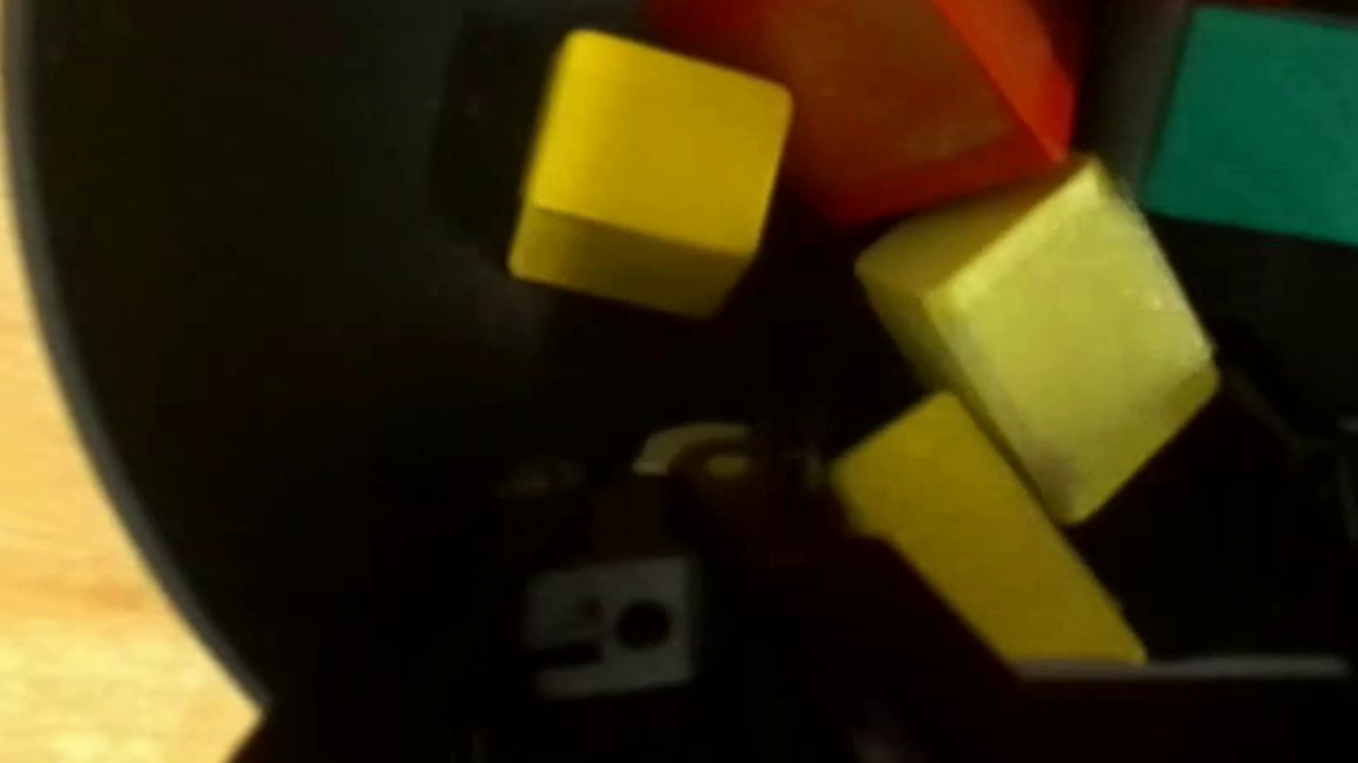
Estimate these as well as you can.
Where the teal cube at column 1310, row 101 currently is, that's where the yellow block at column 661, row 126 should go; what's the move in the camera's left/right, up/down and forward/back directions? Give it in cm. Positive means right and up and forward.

6.2, 0.1, -0.7

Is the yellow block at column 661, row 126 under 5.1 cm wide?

Yes

